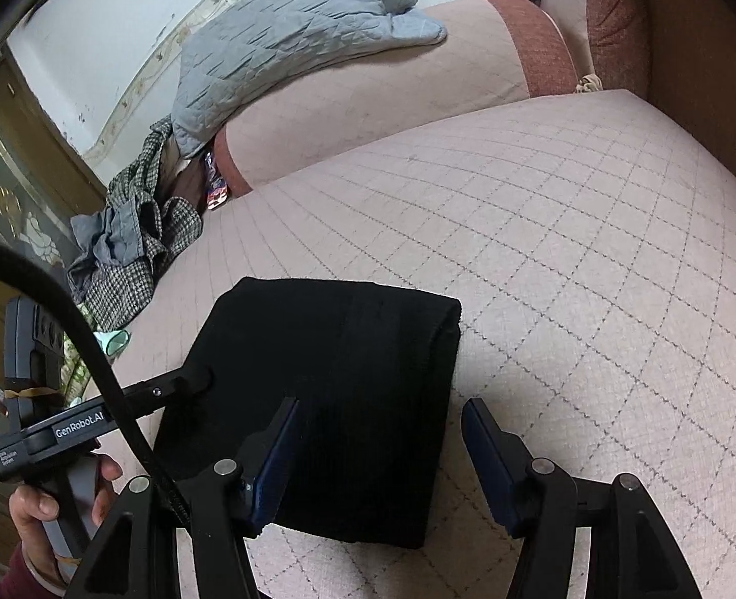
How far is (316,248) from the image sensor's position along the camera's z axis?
32.4cm

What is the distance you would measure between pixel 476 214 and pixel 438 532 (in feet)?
0.760

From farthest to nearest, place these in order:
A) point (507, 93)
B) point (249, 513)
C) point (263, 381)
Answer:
point (507, 93) > point (263, 381) > point (249, 513)

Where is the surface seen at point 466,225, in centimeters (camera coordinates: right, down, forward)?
(8.0, -6.2, 24.2)

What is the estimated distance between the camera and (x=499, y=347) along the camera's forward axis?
0.533 feet

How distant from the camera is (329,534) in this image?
11.0 cm

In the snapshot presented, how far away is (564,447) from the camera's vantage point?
11.1cm

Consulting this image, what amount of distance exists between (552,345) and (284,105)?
630mm

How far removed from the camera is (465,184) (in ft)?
0.919

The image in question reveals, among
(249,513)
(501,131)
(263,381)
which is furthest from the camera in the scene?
(501,131)

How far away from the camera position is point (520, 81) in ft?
1.264

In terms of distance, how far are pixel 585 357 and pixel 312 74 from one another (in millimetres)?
627

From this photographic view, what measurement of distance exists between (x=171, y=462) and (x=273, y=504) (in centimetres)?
15.0

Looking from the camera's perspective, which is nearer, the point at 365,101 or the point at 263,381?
the point at 263,381

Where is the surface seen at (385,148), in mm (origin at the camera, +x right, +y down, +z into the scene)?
(25, -231, 438)

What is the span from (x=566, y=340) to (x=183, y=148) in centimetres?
86.8

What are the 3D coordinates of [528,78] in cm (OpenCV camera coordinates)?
(26.3, -38.1, 37.7)

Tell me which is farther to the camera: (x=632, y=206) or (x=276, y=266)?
(x=276, y=266)

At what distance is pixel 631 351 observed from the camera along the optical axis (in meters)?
0.119

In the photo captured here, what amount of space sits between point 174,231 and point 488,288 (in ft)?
2.399

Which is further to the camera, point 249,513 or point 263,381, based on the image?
point 263,381

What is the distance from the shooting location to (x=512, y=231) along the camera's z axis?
215 millimetres

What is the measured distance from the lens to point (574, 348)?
0.457 ft
